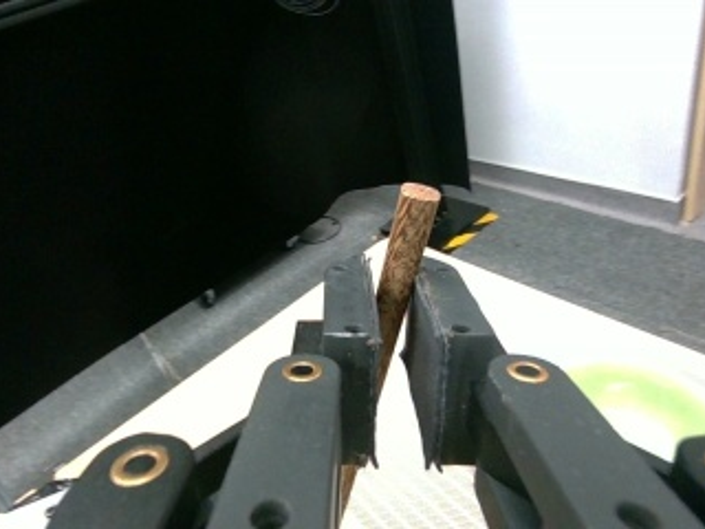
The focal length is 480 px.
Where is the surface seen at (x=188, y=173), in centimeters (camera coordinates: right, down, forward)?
(-49.5, -27.6, 143.5)

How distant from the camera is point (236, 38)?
4.486 ft

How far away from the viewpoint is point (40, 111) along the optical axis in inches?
44.70

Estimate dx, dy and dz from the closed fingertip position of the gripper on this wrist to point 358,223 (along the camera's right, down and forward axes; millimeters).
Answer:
(14, -169, 1800)

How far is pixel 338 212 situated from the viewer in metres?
2.019

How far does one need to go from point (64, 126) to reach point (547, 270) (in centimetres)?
137.1

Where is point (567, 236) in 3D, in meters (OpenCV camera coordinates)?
(0.685, -0.088, 1.532)

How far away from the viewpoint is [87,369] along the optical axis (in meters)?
1.594

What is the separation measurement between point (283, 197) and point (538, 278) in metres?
0.886

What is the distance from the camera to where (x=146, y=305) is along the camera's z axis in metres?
1.519

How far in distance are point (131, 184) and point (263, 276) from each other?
603 mm

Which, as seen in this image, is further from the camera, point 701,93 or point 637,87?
point 637,87

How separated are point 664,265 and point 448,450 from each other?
148.9cm

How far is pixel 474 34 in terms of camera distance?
167.8cm

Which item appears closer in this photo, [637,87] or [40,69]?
[40,69]

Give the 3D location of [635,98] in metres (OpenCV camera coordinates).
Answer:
(0.802, -0.472, 1.356)

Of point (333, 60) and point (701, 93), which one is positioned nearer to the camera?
point (701, 93)

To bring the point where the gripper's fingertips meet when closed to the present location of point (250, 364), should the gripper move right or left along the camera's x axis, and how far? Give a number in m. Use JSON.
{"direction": "left", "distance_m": 0.130}

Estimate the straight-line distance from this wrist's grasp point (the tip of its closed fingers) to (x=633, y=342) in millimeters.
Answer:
426

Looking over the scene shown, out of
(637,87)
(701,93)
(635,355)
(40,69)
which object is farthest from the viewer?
(637,87)

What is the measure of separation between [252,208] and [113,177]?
0.454 m

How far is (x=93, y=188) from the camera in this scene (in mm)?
1280

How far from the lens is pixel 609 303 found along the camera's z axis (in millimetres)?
1258

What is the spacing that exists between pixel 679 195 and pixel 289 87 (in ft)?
4.004

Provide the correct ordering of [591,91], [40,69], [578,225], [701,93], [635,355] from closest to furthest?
[635,355] → [40,69] → [701,93] → [591,91] → [578,225]

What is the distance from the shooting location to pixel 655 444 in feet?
1.144

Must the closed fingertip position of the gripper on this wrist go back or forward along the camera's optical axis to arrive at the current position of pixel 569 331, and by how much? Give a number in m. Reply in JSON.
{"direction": "forward", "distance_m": 0.366}
